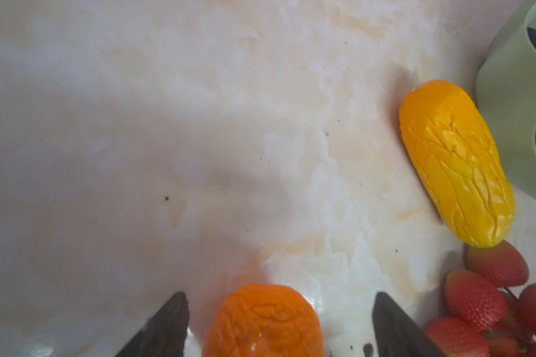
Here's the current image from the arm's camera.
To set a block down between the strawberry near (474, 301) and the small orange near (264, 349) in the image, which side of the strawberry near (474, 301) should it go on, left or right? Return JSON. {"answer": "left"}
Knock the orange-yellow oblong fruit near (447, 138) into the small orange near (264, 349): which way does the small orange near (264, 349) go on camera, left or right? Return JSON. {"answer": "left"}
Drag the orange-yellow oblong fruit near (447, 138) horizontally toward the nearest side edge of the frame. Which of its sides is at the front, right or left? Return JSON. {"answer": "right"}
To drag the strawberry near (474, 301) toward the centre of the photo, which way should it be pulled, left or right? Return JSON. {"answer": "left"}
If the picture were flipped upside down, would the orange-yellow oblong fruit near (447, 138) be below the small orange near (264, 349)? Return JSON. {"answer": "yes"}
